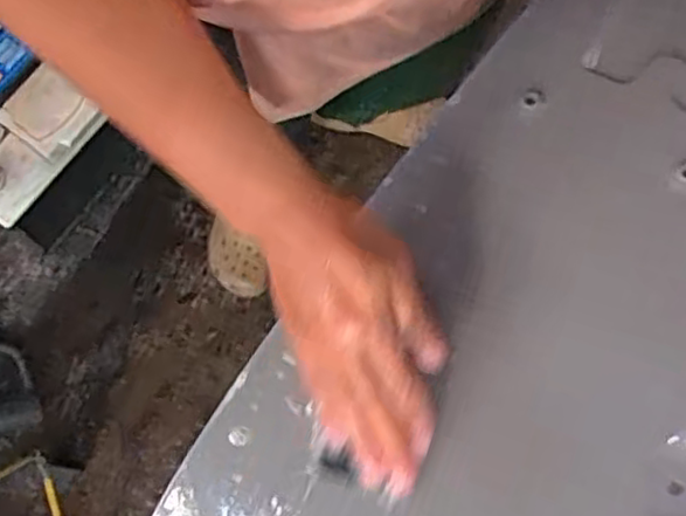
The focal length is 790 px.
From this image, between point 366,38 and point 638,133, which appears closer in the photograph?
point 638,133

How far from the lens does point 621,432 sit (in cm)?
47.1

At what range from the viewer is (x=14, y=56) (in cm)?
80.0

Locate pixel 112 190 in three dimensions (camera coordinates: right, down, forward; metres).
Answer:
(-0.300, -0.088, 1.006)

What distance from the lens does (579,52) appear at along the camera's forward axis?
586 mm

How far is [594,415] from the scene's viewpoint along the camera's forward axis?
47.9cm

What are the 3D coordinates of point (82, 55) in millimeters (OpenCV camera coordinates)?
(-142, -110, 416)

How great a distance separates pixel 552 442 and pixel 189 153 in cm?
26.9

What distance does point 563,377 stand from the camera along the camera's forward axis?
0.50 m

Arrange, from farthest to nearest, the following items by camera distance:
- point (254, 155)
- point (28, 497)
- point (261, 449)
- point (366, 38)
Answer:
point (28, 497), point (366, 38), point (261, 449), point (254, 155)

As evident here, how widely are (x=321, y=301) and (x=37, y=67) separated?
48.9 cm

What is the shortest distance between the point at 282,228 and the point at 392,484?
171 millimetres

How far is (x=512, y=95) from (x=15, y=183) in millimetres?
512

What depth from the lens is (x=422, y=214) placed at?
56.5 centimetres

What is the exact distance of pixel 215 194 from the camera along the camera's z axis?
472 millimetres

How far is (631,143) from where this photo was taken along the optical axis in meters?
0.55

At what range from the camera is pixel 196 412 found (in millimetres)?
1400

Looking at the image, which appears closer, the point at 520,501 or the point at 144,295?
the point at 520,501

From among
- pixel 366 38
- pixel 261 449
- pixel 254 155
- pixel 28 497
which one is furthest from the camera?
pixel 28 497

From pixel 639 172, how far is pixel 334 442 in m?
0.27

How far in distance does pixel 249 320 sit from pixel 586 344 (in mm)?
1013

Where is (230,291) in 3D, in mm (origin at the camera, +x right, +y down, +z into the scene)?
(-203, 60, 1417)

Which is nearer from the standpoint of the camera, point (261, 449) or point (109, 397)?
point (261, 449)
